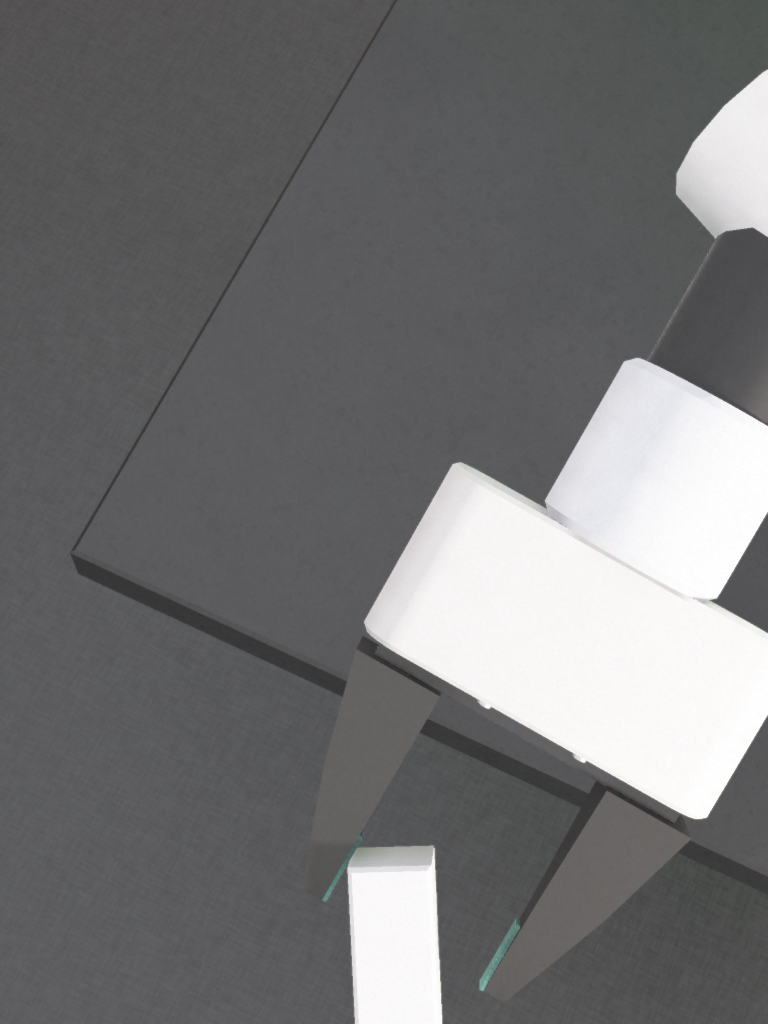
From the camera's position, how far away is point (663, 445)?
52.3 cm

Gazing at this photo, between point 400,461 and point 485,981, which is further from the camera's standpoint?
point 400,461

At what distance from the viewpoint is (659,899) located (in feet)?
4.814

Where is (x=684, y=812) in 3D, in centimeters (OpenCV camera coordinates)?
(9.3, 9.3, 54.2)

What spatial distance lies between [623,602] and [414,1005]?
0.478 feet

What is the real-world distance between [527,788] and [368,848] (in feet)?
3.082

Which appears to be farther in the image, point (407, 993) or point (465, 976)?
point (465, 976)

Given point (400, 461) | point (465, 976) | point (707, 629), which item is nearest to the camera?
point (707, 629)

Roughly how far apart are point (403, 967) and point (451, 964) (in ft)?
3.004

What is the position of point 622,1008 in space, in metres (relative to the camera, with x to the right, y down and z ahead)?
(0.195, 0.405, 1.432)

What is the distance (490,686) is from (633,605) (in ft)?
0.165

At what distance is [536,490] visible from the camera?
78.2 cm

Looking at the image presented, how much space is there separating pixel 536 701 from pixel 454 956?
0.956 metres

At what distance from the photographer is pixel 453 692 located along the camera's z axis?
554 mm

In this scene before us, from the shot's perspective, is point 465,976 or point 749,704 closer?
point 749,704

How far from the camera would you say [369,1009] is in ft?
1.834

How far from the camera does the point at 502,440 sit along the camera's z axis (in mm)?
791

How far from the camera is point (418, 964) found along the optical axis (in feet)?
1.827

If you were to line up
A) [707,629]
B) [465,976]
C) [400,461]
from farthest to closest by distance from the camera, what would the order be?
[465,976]
[400,461]
[707,629]

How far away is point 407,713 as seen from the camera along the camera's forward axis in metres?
0.551

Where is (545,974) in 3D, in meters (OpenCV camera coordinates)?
(0.133, 0.380, 1.441)

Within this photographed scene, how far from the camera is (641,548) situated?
524 millimetres

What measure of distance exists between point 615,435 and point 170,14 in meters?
1.393
